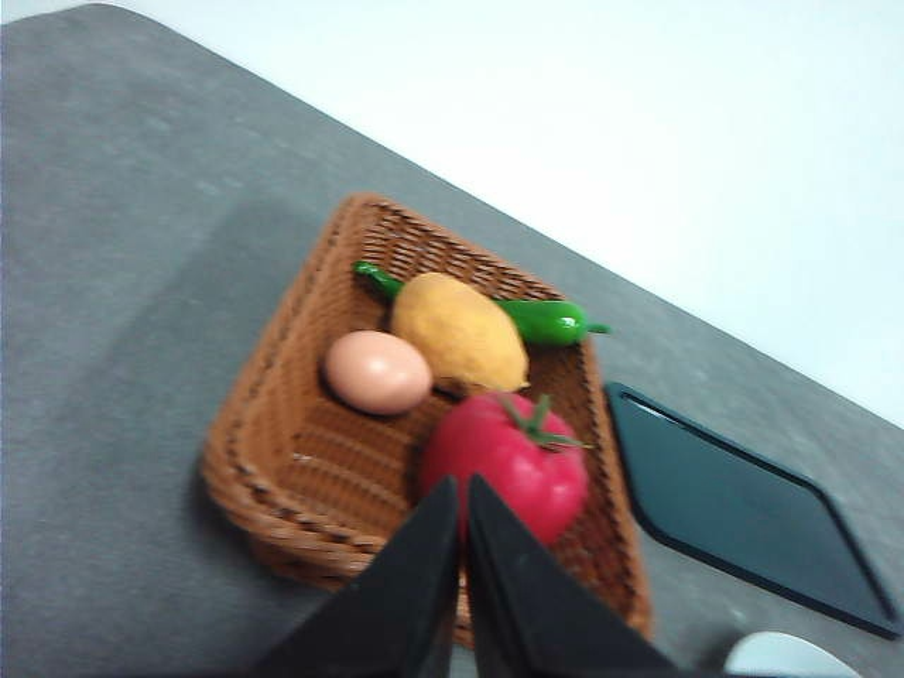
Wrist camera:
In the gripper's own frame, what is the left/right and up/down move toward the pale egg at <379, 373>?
4.4 centimetres to the left and 6.2 centimetres down

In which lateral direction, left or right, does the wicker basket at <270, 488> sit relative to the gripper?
Left

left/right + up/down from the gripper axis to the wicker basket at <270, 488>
6.6 centimetres to the left and 5.2 centimetres down

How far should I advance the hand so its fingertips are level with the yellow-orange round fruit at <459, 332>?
24.1 centimetres

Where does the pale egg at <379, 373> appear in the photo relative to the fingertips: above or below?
Above

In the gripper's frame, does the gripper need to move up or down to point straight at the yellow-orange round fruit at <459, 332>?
Down

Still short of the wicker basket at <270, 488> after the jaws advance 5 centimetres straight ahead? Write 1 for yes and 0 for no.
1

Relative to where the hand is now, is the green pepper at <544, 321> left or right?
Right

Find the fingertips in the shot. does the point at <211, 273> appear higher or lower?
Higher

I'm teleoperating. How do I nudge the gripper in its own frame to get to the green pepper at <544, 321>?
5.4 centimetres to the right, 6.9 centimetres down and 30.4 centimetres forward

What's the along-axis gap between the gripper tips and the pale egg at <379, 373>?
19.9 centimetres

